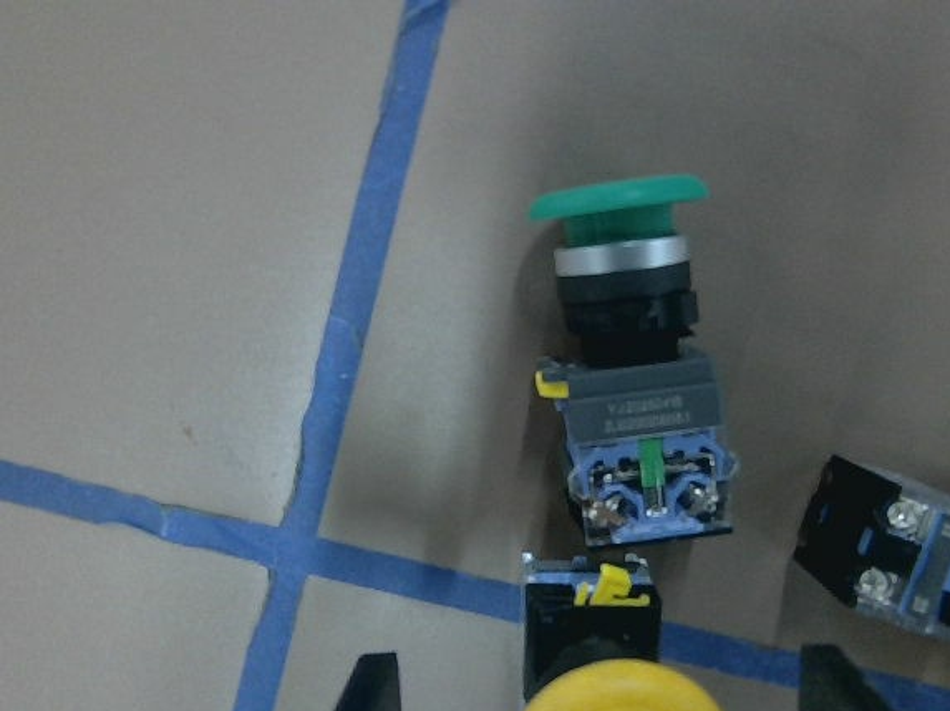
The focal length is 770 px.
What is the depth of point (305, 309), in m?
0.18
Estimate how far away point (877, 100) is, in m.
0.19
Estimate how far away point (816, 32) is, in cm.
18.4
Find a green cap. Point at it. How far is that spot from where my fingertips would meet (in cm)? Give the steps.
Where the fingertips would meet: at (594, 676), depth ≈ 16.0 cm
Green cap: at (599, 214), depth ≈ 15.6 cm
Ahead = object depth - fingertip depth = 15.6 - 16.0 = -0.4 cm
Right of the fingertips ≈ 0.1 cm
Down from the fingertips ≈ -9.5 cm
Total distance = √(ahead² + right² + down²) = √((-0.4)² + 0.1² + (-9.5)²) = 9.5 cm
